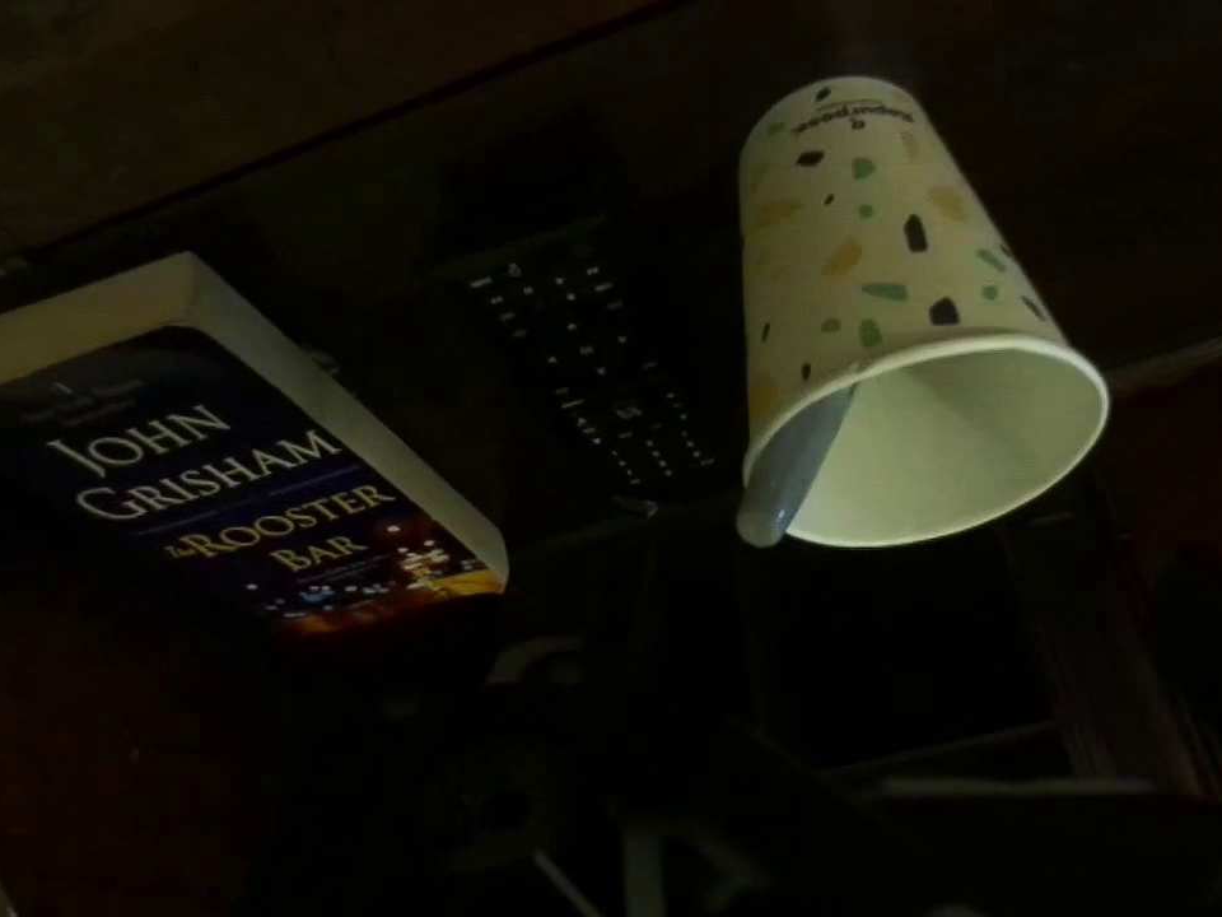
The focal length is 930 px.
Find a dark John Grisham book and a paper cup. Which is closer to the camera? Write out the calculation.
Dark John Grisham book: pixel (133, 396), depth ≈ 28.7 cm
Paper cup: pixel (896, 310), depth ≈ 20.4 cm
Compare the depths: 20.4 < 28.7
Closer: paper cup
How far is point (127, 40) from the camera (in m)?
0.228
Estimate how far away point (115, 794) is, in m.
0.369
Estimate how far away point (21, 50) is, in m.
0.227
